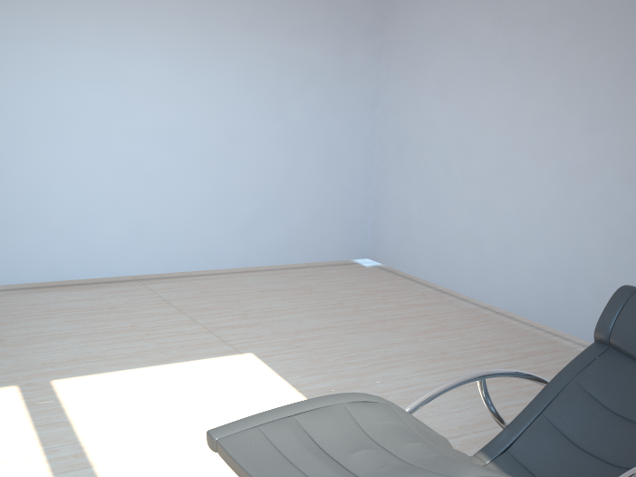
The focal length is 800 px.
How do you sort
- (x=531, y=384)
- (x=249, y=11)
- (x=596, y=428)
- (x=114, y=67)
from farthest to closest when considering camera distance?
1. (x=249, y=11)
2. (x=114, y=67)
3. (x=531, y=384)
4. (x=596, y=428)

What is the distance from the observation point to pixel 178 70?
21.0 ft

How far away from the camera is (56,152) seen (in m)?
6.05

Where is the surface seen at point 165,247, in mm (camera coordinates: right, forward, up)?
(-1260, 6667, -69)

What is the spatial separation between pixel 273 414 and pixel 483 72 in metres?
4.58

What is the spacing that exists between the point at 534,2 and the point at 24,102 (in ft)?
12.5

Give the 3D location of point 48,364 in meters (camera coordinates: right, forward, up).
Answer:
(-1.54, 4.65, -0.71)

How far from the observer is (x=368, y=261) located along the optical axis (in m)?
7.81

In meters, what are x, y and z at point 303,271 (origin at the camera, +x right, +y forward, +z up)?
(-0.13, 7.28, -0.30)

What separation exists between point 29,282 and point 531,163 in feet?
12.8

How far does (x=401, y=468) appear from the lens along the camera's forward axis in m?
2.17

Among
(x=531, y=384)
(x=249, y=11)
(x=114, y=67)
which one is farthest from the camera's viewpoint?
(x=249, y=11)

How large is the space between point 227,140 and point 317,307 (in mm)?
1674

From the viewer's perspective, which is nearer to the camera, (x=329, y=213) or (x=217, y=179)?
(x=217, y=179)

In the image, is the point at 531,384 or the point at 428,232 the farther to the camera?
the point at 428,232

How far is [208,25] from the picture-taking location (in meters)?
6.48

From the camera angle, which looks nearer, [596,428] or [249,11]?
[596,428]

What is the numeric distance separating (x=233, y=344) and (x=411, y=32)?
11.2 ft

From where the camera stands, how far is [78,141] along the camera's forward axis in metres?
6.11

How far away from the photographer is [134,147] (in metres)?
6.36

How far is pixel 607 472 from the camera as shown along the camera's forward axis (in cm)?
276

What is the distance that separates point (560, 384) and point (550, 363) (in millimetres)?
2208

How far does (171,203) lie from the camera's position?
6620mm
